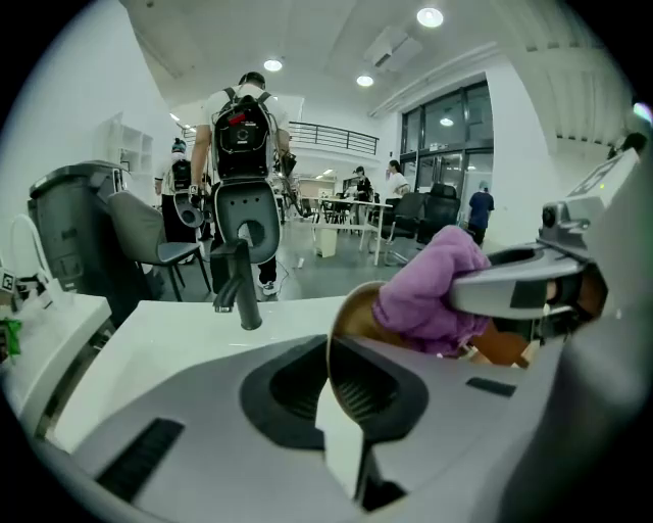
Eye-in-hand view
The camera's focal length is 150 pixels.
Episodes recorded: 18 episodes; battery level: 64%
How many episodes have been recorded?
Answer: 18 episodes have been recorded.
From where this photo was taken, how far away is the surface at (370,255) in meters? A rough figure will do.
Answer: Relative to the camera, the surface at (370,255) sits at a depth of 2.1 m.
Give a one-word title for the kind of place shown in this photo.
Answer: Workspace
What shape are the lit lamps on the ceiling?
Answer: The lit ceiling lamps are round.
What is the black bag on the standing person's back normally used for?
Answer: Carrying belongings
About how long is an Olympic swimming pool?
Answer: 50 metres
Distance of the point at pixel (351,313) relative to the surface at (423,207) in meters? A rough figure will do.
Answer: As the crow flies, the surface at (423,207) to the point at pixel (351,313) is 2.0 m.
